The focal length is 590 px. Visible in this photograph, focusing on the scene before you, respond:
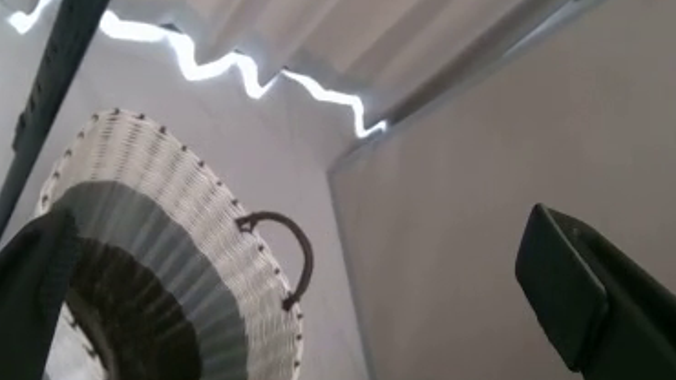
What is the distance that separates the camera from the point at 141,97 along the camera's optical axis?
1422mm

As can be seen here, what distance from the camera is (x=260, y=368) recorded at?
2.838 ft

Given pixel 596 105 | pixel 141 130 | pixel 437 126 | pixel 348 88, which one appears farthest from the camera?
pixel 348 88

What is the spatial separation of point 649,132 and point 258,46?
3.179 feet

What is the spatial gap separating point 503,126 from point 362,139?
623 millimetres

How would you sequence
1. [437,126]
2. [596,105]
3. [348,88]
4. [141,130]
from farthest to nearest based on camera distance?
[348,88] → [437,126] → [596,105] → [141,130]

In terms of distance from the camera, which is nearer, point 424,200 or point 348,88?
point 424,200

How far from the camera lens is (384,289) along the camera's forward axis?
150.9 cm

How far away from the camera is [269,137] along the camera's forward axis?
1.653 metres

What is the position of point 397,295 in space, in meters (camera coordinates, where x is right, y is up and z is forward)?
(0.141, -0.259, 1.475)

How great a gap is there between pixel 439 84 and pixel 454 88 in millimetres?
243

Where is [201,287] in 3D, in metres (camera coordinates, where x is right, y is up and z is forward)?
(-0.232, -0.164, 0.968)

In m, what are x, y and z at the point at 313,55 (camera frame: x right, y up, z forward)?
(-0.078, 0.380, 1.710)

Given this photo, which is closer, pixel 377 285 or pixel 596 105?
pixel 596 105

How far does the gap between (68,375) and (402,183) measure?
3.450ft

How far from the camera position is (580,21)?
1297mm

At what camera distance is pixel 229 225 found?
2.823ft

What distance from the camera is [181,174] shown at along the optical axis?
0.867 meters

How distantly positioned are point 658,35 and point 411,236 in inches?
25.21

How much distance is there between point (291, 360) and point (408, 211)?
0.788 meters

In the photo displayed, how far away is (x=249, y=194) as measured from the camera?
1.504 meters

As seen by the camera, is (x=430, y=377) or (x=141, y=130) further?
(x=430, y=377)

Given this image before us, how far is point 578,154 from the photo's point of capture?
1.218m
